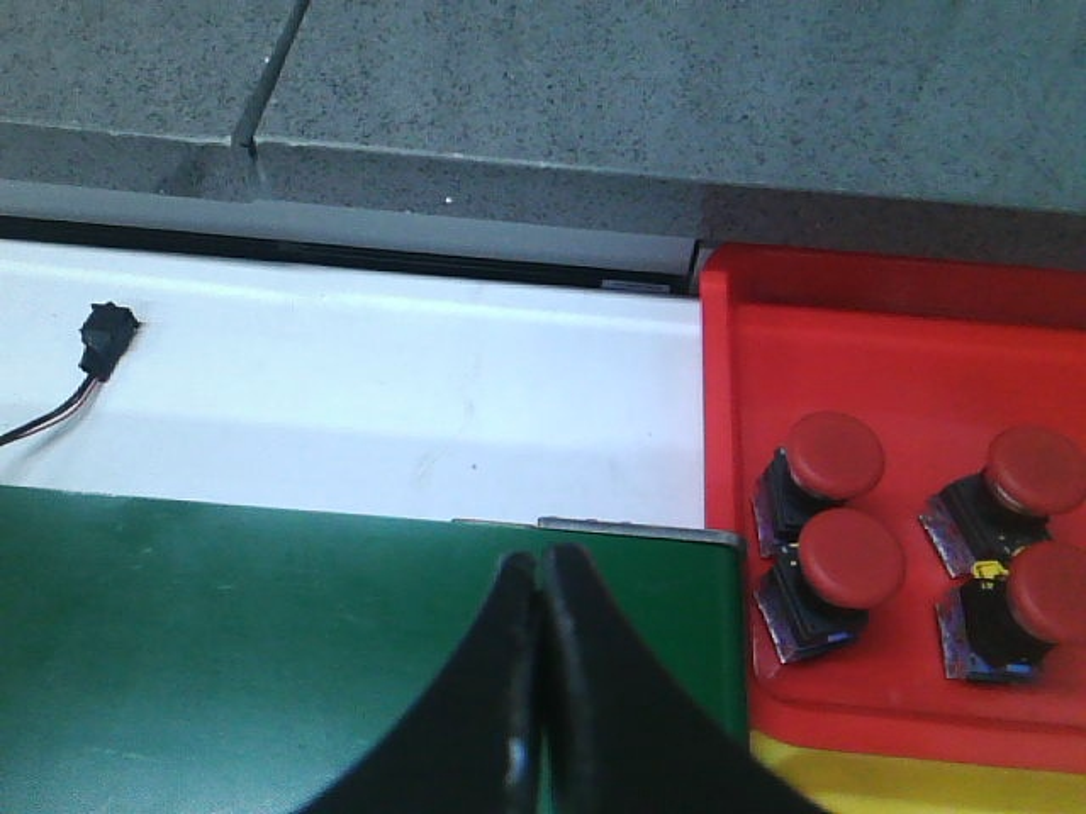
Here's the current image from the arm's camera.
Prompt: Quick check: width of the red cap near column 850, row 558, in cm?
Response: 3.6 centimeters

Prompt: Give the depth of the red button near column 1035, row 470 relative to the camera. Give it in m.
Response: 0.323 meters

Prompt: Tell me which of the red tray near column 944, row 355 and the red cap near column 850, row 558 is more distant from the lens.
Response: The red tray

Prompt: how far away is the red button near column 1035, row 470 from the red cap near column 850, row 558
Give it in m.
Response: 0.087 meters

